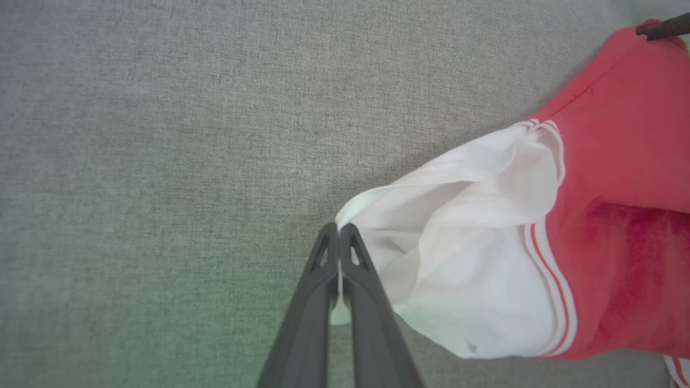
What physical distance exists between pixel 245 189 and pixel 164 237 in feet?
0.115

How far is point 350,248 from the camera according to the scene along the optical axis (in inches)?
3.31

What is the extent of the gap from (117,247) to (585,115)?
0.238m

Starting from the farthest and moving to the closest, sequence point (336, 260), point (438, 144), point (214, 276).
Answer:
1. point (438, 144)
2. point (214, 276)
3. point (336, 260)

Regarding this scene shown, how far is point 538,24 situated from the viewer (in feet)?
0.530

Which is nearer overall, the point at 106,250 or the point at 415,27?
the point at 106,250

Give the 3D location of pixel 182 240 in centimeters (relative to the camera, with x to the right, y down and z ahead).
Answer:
(-6.3, 2.1, 10.0)

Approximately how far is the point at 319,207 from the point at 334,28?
9.3cm

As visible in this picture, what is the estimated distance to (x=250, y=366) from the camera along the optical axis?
10.1cm

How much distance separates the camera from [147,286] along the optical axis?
0.095m

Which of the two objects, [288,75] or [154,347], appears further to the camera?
[288,75]

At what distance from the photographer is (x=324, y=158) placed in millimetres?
117

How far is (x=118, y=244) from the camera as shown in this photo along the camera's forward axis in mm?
95

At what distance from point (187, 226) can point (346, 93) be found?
9.0 cm

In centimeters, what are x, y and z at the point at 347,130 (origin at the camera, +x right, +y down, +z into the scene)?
(0.1, -2.6, 12.2)

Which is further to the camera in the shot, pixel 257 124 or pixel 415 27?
pixel 415 27

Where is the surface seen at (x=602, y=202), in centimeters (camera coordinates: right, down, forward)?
(13.5, 0.9, 13.2)

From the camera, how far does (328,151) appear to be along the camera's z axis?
118 millimetres

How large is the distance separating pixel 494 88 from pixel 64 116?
0.201 metres

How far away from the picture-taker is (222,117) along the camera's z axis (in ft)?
0.365

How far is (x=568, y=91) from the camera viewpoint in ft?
0.499

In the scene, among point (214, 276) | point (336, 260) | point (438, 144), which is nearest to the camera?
point (336, 260)
